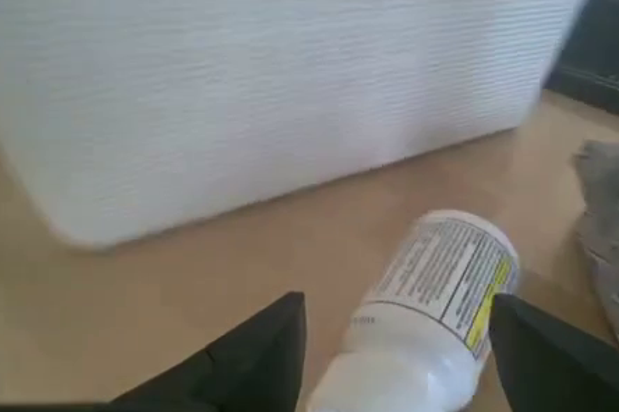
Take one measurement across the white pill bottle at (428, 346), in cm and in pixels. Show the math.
Real span ≈ 4.4 cm
Edge pixels: (357, 309), (480, 374)
Span in the image = sqrt((480 - 357)^2 + (374 - 309)^2) = 139 px
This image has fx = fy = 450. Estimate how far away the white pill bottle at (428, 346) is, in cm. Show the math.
Distance = focal length * real span / span in the image = 450 * 4.4 / 139 = 14.2 cm
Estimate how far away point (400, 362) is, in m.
0.133
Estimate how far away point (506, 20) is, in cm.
25.1
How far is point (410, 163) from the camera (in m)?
0.305
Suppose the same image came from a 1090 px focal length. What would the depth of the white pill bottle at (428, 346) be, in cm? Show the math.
Distance = focal length * real span / span in the image = 1090 * 4.4 / 139 = 34.5 cm
